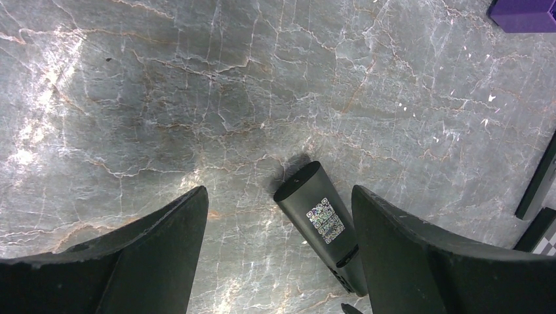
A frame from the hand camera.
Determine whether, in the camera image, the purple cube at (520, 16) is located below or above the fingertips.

Above.

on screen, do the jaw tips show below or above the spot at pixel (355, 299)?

Above.

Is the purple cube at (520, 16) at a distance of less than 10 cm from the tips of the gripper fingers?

No.

